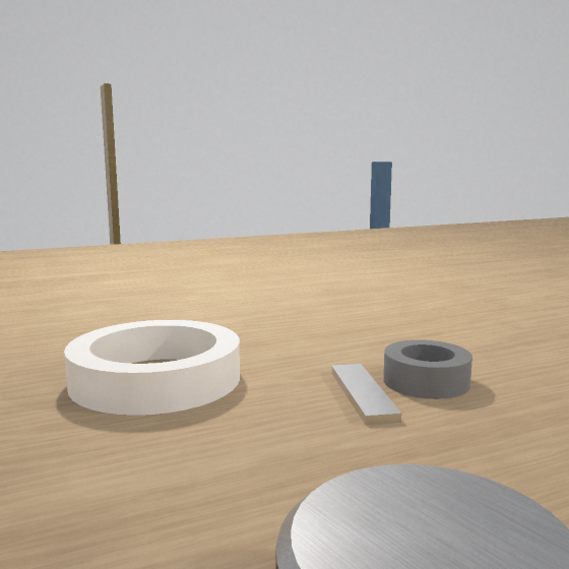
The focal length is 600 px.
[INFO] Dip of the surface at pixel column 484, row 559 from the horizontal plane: 0 deg
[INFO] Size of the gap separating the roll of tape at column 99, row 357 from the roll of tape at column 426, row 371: 0.089 m
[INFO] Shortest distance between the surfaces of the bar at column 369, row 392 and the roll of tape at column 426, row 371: 0.009 m
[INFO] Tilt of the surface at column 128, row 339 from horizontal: 90 deg
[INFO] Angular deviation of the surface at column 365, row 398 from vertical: 90 deg
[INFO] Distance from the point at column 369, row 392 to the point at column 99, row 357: 0.170 m
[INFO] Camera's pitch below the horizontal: 12 deg
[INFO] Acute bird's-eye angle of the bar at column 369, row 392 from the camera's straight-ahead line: 9 deg
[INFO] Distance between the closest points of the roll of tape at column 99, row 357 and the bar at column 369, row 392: 0.058 m
